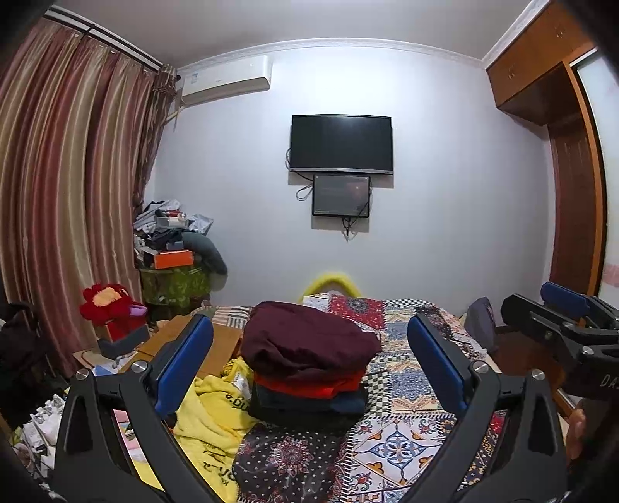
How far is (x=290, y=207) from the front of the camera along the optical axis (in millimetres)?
1714

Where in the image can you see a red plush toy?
(106,304)

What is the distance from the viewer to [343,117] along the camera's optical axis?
1511 mm

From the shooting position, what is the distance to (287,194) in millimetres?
1703

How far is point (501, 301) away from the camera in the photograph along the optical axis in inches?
61.55

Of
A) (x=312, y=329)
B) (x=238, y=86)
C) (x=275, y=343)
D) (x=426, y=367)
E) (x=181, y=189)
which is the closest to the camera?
(x=426, y=367)

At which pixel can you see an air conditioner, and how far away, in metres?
(225, 79), 1.505 metres

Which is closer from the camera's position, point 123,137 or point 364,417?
point 364,417

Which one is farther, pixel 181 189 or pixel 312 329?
pixel 181 189

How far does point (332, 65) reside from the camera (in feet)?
4.931

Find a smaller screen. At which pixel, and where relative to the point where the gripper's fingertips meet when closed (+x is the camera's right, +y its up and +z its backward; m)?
[341,195], offset (0.210, 0.403, -1.447)

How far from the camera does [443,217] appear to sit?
5.135ft

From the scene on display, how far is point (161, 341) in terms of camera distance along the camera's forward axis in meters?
0.730

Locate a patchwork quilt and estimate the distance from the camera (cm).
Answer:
[409, 417], 39.0 cm

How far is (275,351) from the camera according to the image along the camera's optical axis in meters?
0.372

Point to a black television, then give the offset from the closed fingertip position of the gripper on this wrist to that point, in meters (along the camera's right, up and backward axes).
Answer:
[341,142], offset (0.222, 0.782, -1.406)

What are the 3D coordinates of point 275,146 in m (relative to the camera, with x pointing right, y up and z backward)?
(-0.260, 0.781, -1.665)

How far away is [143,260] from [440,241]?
2173 millimetres

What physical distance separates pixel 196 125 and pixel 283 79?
2.793ft

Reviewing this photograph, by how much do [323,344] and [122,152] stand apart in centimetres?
192.0

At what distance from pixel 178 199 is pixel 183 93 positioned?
3.246 ft

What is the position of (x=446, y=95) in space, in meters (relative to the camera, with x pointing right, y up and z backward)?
(1.122, 1.269, -1.411)
